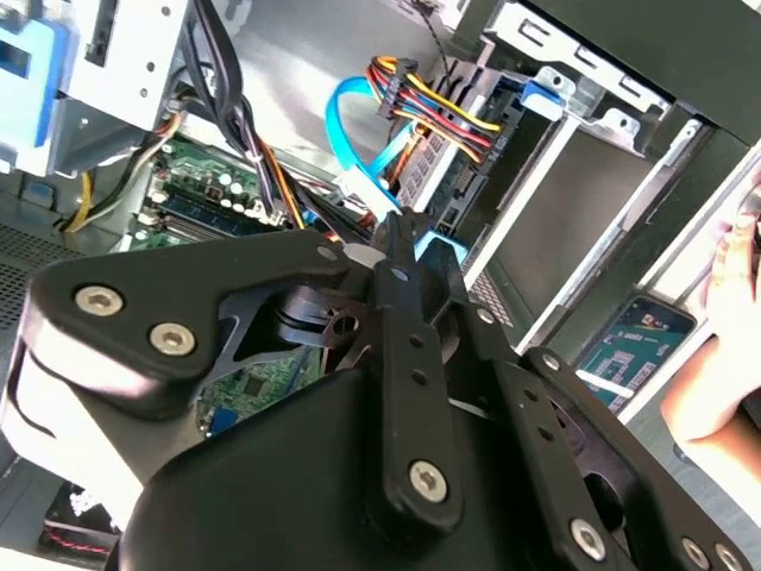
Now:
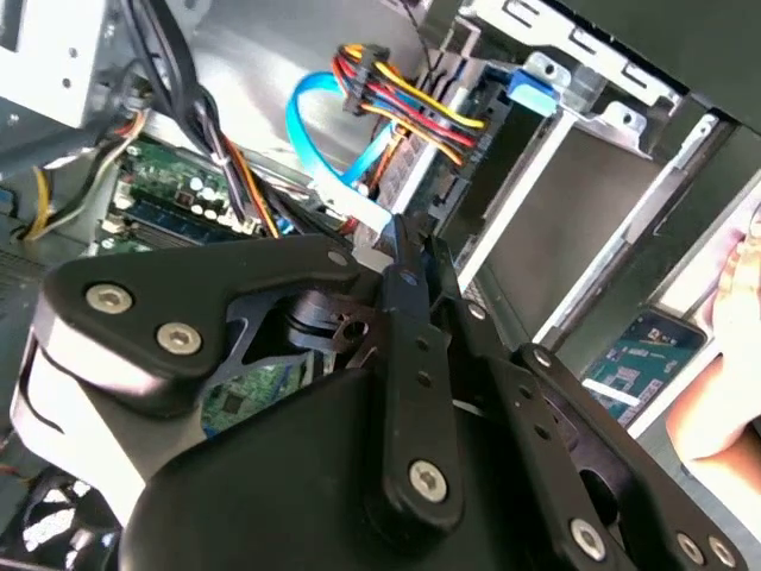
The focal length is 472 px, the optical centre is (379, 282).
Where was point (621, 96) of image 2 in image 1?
[618, 104]
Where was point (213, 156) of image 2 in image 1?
[247, 154]
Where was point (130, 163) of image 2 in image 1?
[164, 160]
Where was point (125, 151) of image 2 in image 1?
[160, 149]
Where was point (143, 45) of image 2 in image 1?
[194, 55]
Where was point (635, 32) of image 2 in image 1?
[630, 50]
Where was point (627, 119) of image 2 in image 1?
[623, 123]
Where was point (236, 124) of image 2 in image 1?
[261, 123]
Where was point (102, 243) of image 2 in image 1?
[136, 234]
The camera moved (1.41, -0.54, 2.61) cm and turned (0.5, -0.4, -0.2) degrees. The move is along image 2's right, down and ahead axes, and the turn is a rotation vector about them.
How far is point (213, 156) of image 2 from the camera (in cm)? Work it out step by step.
In image 1: (247, 154)
Lens distortion: small
Without the rotation = (247, 154) rotated by (-0.5, 0.4, 0.2) degrees = (251, 158)
Disparity in x = 251 - 213 = 38 px
Pixels from centre = 251 - 379 = -128 px
Depth = (focal length * move right - pixels from centre * move ahead) / disparity = (472 * 1.41 - (-128) * 2.61) / 38 = (665.52 - (-334.08)) / 38 = 999.6 / 38 = 26.3 cm
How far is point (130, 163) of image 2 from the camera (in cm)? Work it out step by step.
In image 1: (164, 160)
Lens distortion: small
Without the rotation = (164, 160) rotated by (-0.5, 0.4, 0.2) degrees = (169, 164)
Disparity in x = 169 - 130 = 39 px
Pixels from centre = 169 - 379 = -210 px
Depth = (focal length * move right - pixels from centre * move ahead) / disparity = (472 * 1.41 - (-210) * 2.61) / 39 = (665.52 - (-548.1)) / 39 = 1213.62 / 39 = 31.1 cm
